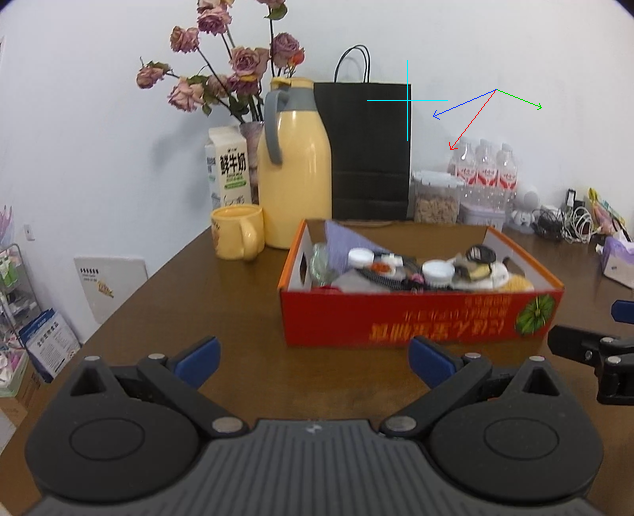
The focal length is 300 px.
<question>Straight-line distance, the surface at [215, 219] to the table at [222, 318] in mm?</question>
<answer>206 mm.</answer>
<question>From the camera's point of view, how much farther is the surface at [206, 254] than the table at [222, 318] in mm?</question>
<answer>187 mm.</answer>
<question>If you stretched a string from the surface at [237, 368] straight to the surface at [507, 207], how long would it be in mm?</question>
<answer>754 mm.</answer>
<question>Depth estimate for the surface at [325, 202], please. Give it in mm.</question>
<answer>547 mm.</answer>
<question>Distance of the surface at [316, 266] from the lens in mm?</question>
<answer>400 mm.</answer>
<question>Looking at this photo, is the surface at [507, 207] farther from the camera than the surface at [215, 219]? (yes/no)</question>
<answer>Yes.</answer>
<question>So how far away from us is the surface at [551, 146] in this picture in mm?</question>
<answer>605 mm.</answer>
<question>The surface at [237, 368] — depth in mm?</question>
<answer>277 mm.</answer>
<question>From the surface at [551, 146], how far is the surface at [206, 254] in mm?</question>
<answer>953 mm.</answer>
